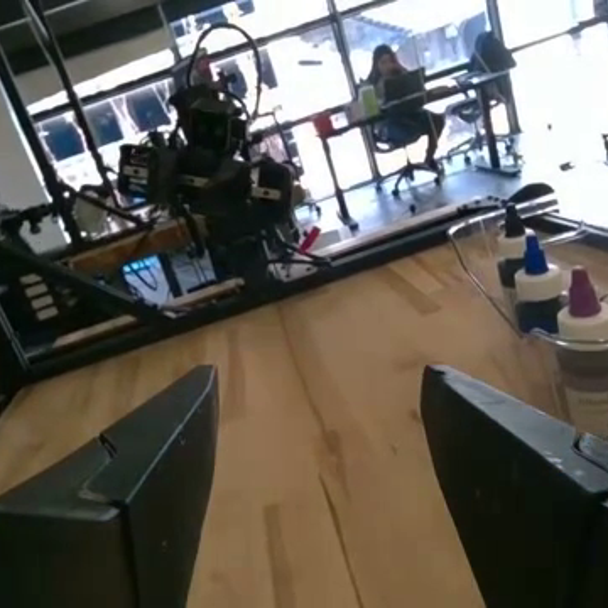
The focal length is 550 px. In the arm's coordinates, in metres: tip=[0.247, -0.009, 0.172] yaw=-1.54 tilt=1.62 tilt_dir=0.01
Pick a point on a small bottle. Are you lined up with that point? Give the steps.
Small bottle: pixel (595, 365)
Where the gripper would land if lowered straight down: below the image
Gap right in the image ≈ 0.121 m
Gap up in the image ≈ 0.160 m
Image right, in the arm's axes = (cos(yaw), sin(yaw)) = (cos(-1.54), sin(-1.54)) = (0.031, -1.000)
Image up, in the arm's axes = (-sin(yaw), cos(yaw)) = (1.000, 0.031)
Move = gap right × image right + gap up × image up = 0.121 × (0.031, -1.000) + 0.160 × (1.000, 0.031) = (0.164, -0.116) m
New position = tip + move = (0.247, -0.009) + (0.164, -0.116) = (0.411, -0.125) m
Length of the move = √(0.164² + (-0.116)²) = 0.201 m
Lined up (within 0.02 m)? 0.201 ≥ 0.02, so no
